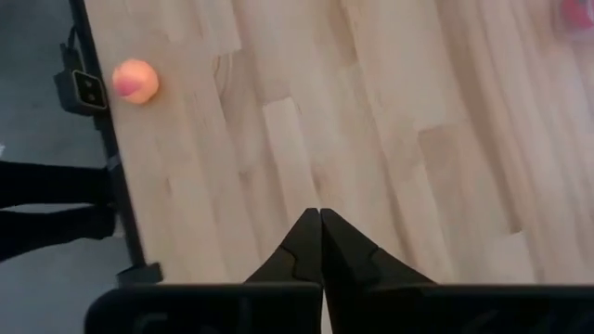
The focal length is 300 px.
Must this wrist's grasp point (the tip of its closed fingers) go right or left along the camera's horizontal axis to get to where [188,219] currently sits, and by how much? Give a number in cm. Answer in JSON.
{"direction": "left", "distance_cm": 14.9}

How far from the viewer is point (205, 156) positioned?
0.396 meters

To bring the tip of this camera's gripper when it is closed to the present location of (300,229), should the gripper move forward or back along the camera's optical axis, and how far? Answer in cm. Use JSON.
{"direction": "back", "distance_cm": 2.3}

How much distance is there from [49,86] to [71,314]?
0.962 m

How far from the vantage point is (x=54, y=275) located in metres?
1.230

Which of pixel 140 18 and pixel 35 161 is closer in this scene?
pixel 140 18

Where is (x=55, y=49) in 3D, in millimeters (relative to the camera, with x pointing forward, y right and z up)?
(1292, -1035, 520)

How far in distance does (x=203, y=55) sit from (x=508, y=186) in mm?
424

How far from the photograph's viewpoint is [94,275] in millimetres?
1218

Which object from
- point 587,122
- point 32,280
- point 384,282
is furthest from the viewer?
point 32,280

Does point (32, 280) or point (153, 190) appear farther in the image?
point (32, 280)

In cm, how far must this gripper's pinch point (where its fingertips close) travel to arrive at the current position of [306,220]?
1.7

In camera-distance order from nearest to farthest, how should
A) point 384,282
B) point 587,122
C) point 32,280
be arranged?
point 384,282
point 587,122
point 32,280

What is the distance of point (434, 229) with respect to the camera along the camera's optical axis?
376 mm

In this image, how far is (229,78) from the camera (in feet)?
1.300

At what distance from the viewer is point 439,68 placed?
1.246 ft

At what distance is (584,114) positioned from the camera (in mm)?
368

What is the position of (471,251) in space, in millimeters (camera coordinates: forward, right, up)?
(373, 221, -102)

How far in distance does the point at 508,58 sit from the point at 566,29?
0.077 m

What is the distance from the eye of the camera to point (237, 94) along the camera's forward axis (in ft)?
1.296

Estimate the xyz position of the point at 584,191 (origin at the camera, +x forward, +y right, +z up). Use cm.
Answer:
(36.6, 35.5, -2.7)

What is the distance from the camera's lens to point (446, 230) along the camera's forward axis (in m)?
0.375

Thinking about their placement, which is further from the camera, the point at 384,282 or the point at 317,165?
the point at 317,165

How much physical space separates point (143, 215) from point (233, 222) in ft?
0.400

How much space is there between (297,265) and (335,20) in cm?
39.2

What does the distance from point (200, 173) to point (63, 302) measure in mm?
1286

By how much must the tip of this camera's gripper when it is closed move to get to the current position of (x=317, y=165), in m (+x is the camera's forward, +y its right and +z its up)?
(0.278, 0.019, 0.024)
